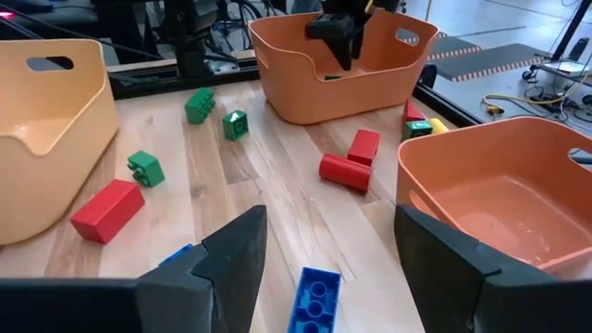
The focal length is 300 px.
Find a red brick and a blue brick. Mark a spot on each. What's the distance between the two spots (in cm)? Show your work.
Red brick: pixel (109, 210), depth ≈ 29.2 cm
Blue brick: pixel (313, 302), depth ≈ 22.9 cm
Gap across the image ≈ 20.6 cm
Depth gap = 29.2 - 22.9 = 6.3 cm
Total distance = √(gap across the image² + depth gap²) = √(20.6² + 6.3²) = 21.5 cm
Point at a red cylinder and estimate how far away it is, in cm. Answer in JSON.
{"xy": [345, 173], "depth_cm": 35.0}
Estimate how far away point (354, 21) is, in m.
0.396
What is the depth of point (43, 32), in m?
0.735
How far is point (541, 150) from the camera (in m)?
0.335
